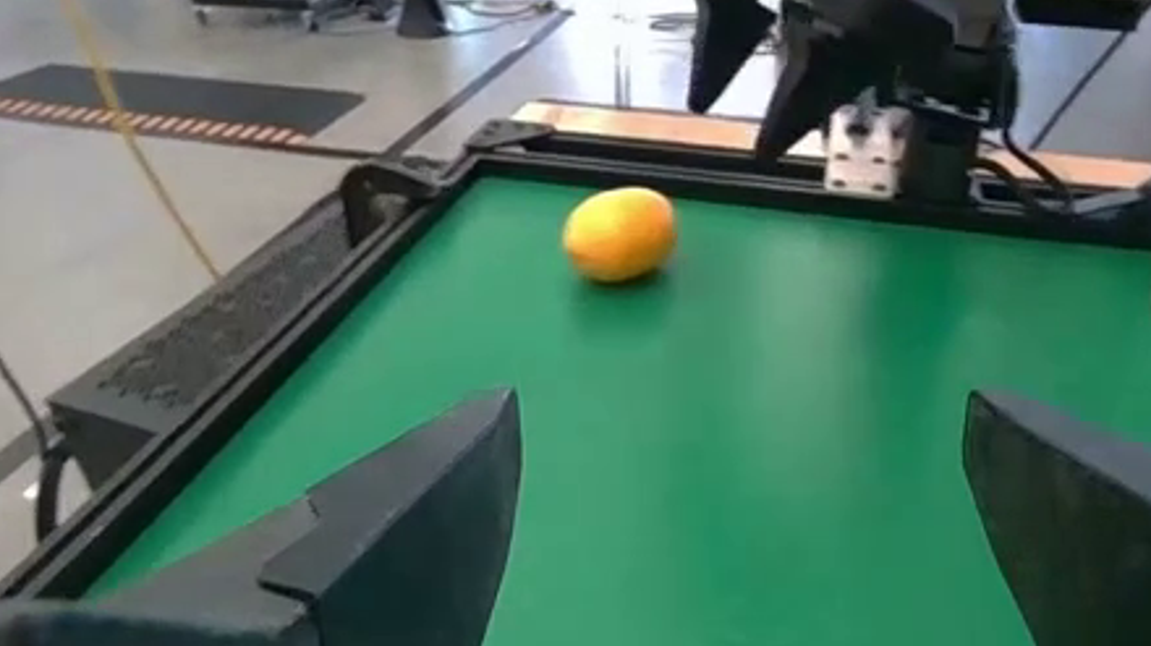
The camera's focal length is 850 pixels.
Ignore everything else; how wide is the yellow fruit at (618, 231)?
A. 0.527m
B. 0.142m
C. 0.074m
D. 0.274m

C. 0.074m

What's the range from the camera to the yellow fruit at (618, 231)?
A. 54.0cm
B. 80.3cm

A. 54.0cm

